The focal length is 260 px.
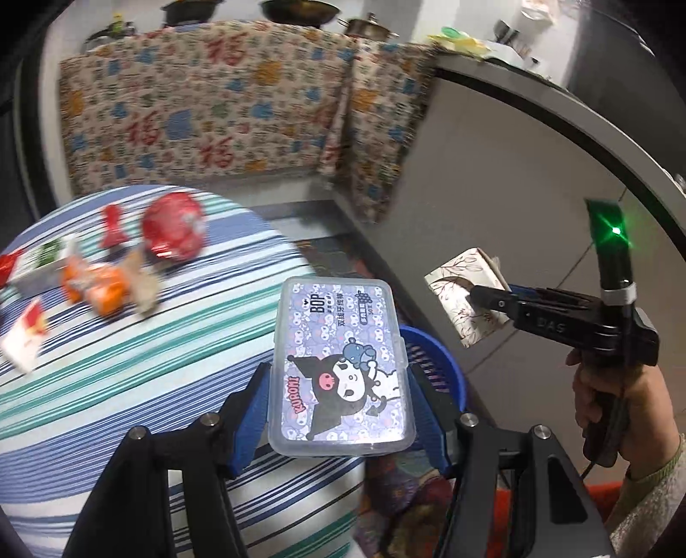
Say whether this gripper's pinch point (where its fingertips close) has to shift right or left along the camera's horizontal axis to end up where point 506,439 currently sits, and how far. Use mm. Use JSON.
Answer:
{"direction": "right", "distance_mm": 57}

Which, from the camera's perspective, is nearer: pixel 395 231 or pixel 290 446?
pixel 290 446

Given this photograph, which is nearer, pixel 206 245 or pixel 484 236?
pixel 206 245

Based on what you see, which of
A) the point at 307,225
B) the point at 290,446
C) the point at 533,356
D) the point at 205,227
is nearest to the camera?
the point at 290,446

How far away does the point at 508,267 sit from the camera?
47.4cm

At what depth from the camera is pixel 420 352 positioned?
21.00 inches

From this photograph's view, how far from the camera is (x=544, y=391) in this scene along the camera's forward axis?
41.4cm

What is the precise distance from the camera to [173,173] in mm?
663

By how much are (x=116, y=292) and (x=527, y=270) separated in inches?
25.08

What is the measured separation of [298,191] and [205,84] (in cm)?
56.5

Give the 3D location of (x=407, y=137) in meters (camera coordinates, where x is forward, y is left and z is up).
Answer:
(0.620, -0.192, 0.424)

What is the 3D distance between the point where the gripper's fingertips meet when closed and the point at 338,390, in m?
0.03

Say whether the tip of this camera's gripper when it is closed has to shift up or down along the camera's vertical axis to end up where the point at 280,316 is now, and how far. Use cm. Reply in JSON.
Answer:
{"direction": "up", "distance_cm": 2.2}

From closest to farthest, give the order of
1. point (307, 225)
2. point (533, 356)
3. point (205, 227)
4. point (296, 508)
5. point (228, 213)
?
point (296, 508) < point (205, 227) < point (228, 213) < point (533, 356) < point (307, 225)

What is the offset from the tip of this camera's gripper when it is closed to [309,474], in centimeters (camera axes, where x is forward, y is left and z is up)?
(1.4, 1.9, -9.0)

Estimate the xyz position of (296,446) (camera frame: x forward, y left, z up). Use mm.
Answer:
(88, 16, -61)

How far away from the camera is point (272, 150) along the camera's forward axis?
2.570ft

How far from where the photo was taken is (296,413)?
9.6 cm

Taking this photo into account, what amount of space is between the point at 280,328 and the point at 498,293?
0.14 metres

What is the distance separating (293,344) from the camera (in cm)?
11.4

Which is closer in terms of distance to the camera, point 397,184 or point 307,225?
point 397,184

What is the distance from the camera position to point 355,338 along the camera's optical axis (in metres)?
0.12

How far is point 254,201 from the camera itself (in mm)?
920

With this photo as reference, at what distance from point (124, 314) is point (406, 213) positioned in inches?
28.46

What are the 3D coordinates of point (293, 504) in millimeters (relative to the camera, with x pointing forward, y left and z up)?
(127, 29, -140)

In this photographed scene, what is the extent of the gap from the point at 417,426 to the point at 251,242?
262 millimetres

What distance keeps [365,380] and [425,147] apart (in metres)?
0.68
